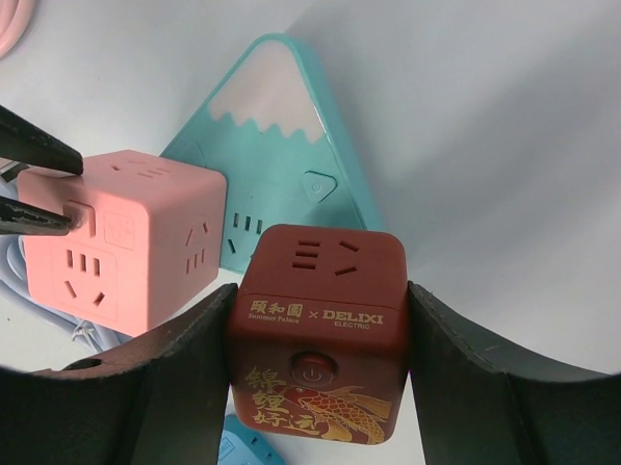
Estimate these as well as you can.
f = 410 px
Query: Hey, which is nearer the camera, the teal mountain-shaped power strip @ (277, 123) or point (106, 446)? Return JSON.
Result: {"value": "point (106, 446)"}
Query: For point (420, 50) and the pink socket cube @ (140, 237), which is farther from the camera? Return JSON.
Result: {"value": "point (420, 50)"}
Query: Which is closer to the camera if you compare point (1, 336) and point (523, 343)? Return JSON.
Result: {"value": "point (523, 343)"}
Query: Between the red socket cube @ (317, 340) and the teal mountain-shaped power strip @ (277, 123), how far is it in cm? Return JSON.
Result: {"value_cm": 11.0}
Query: Given point (541, 328) and the red socket cube @ (317, 340), return the one closer to the camera. Return JSON.
Result: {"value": "red socket cube @ (317, 340)"}
Query: How far is point (523, 343) from the pink socket cube @ (140, 237) in cm? Return JSON.
Result: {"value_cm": 19.6}
